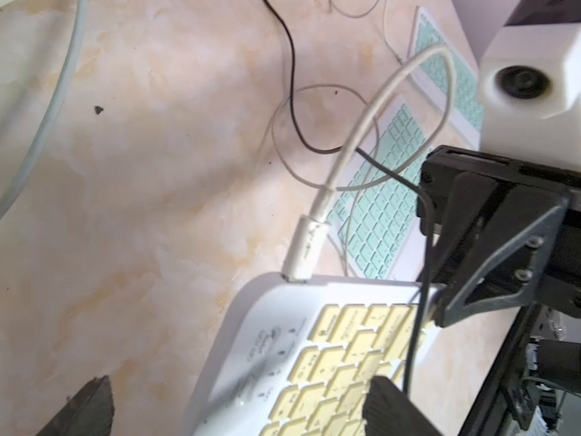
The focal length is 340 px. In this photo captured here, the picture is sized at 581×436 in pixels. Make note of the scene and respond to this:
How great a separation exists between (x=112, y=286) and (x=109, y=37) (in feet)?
0.586

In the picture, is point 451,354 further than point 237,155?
Yes

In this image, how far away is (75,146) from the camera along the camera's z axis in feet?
0.711

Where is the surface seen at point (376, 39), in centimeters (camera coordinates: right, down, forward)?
(11.2, -22.6, 48.3)

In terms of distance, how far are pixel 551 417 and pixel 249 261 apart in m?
0.547

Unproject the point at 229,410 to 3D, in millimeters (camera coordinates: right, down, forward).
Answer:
(-21, 60, 114)

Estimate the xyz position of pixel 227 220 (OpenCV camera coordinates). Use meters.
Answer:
(-0.055, 0.002, 0.289)

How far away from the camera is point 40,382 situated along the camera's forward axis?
7.30 inches

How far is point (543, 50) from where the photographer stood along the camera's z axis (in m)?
0.154

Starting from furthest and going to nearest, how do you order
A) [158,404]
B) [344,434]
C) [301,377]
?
1. [158,404]
2. [344,434]
3. [301,377]

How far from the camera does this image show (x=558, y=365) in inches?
21.38

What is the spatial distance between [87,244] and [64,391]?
0.278 ft

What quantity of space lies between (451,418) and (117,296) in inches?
16.21

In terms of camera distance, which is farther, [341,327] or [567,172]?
[567,172]

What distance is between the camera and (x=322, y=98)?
1.289 ft

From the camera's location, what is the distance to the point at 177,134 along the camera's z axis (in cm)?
27.0

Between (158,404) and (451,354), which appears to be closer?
(158,404)

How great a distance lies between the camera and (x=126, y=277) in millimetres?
226

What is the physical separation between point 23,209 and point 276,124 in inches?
9.06

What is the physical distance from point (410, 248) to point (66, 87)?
393 millimetres

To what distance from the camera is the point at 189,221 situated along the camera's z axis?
0.874ft

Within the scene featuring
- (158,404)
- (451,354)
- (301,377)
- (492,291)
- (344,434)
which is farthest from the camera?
(451,354)

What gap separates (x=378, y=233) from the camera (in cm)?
41.2
